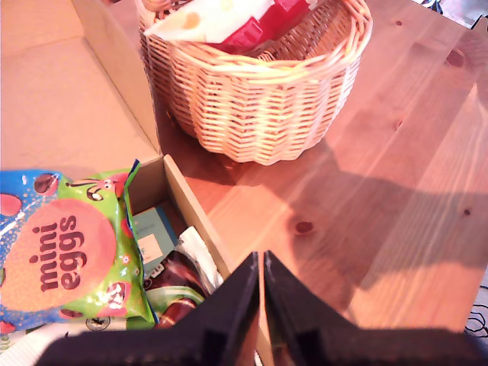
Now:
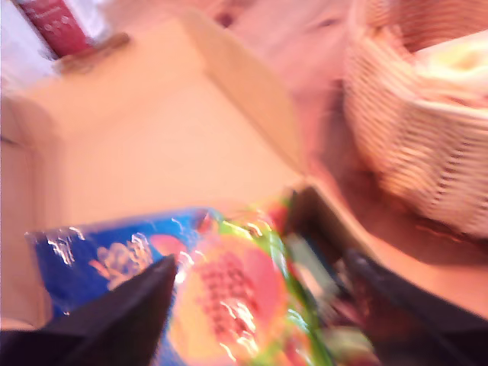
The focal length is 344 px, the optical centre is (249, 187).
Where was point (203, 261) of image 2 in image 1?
[42, 220]
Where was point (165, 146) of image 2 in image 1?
[25, 106]
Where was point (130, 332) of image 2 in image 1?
on the gripper
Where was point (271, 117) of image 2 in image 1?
[133, 95]
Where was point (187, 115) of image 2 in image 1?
[55, 79]
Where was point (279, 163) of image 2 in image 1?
[138, 139]
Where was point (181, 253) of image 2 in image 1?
[20, 213]
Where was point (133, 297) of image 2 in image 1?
on the gripper
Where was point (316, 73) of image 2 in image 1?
hidden
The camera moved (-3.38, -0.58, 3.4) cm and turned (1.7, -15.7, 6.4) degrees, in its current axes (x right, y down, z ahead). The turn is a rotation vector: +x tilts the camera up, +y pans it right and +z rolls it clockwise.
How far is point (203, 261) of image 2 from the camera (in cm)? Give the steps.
Same point in image 1: (42, 220)
Lens distortion: small
Without the rotation = (42, 220) rotated by (-1.7, 15.7, -6.4) degrees = (159, 242)
Disparity in x = 159 - 203 = -44 px
Pixels from centre = 159 - 249 = -90 px
Depth = (focal length × move right - pixels from centre × move ahead) / disparity = (344 × (-3.38) - (-90) × 3.4) / (-44) = (-1162.72 - (-306)) / (-44) = -856.72 / (-44) = 19.5 cm
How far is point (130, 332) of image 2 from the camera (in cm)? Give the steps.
Same point in image 1: it moves with the camera, so can't triangulate
Depth ≈ 9.5 cm
